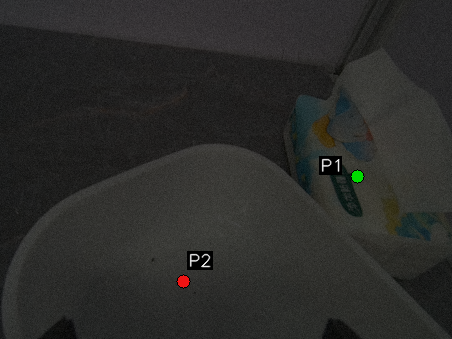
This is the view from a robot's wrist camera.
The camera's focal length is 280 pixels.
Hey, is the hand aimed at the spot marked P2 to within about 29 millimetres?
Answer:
no
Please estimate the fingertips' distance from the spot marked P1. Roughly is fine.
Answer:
Close to 164 millimetres.
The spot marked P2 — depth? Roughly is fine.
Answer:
It's 193 millimetres away.
